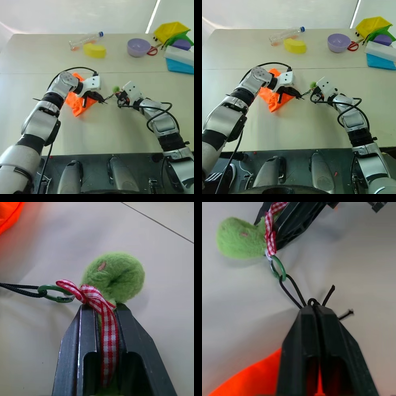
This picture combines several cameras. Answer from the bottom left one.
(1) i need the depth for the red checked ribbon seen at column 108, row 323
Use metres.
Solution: 0.066 metres
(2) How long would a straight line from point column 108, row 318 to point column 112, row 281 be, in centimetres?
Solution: 3.1 centimetres
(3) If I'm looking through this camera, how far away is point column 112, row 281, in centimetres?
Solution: 9.2 centimetres
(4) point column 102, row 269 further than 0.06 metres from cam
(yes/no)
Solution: yes
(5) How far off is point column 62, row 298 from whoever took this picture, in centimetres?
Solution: 10.1 centimetres
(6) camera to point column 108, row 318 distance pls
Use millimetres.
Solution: 68 millimetres
